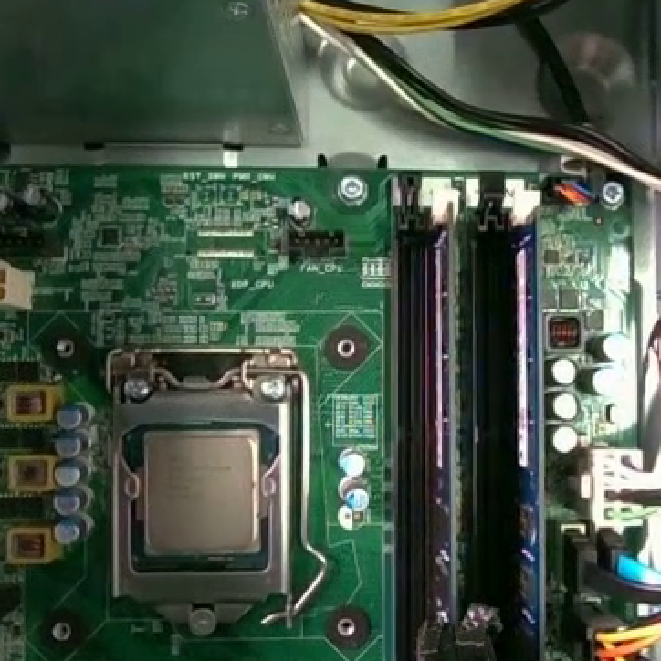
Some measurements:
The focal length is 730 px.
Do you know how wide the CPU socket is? 1.9 inches
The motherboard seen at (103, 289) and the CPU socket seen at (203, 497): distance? 2.5 inches
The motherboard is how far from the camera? 7.7 inches
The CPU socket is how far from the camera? 7.4 inches
